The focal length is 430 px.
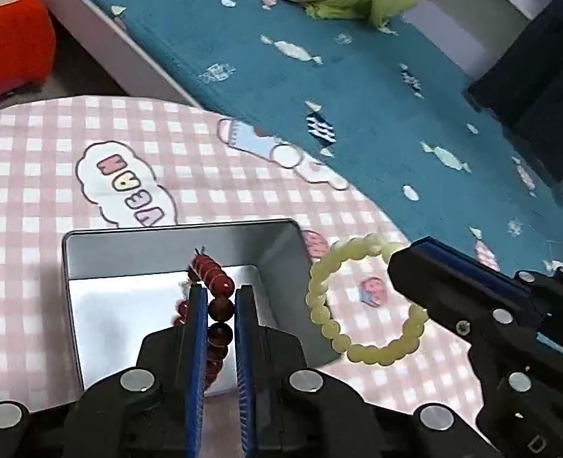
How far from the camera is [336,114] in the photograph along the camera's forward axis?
37.81 inches

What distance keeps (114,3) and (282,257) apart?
877 mm

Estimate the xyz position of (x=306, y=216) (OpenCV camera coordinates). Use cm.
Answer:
(2.1, -1.1, 36.6)

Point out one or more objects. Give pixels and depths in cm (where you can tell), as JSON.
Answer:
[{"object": "tin", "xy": [150, 241], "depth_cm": 23.1}, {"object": "red bracelet", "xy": [216, 293]}]

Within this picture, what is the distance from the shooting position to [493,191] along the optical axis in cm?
110.6

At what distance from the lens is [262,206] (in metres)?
0.351

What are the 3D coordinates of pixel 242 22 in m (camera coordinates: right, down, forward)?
(-0.091, -0.532, 1.011)

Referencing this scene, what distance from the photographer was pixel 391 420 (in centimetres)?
7.8

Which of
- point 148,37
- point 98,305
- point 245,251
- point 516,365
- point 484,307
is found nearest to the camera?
point 516,365

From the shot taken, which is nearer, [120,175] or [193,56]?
[120,175]

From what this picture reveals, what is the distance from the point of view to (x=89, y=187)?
28.8cm

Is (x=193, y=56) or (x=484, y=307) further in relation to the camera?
(x=193, y=56)

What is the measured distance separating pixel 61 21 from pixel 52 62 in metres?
0.146

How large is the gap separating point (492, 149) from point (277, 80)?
773 millimetres

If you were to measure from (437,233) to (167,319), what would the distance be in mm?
748

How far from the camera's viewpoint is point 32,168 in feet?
0.892

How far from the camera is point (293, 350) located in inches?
3.71

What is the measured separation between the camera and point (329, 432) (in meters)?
0.068
